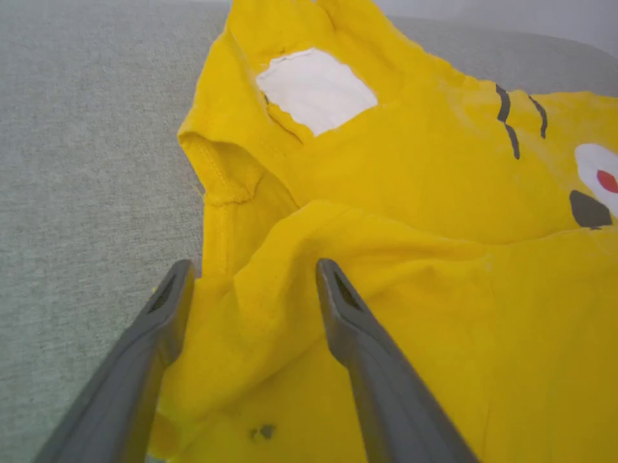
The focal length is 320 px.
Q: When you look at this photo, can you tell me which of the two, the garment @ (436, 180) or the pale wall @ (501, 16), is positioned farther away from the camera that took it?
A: The pale wall is the more distant one.
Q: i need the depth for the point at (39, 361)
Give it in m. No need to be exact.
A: 0.09 meters or so.
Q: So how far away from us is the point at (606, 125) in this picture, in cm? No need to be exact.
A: 26 centimeters, roughly.
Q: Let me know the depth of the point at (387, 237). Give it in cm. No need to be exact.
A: About 13 centimeters.
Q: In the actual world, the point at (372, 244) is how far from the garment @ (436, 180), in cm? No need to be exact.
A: Looks like 7 centimeters.
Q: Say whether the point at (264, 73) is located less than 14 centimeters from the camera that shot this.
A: No
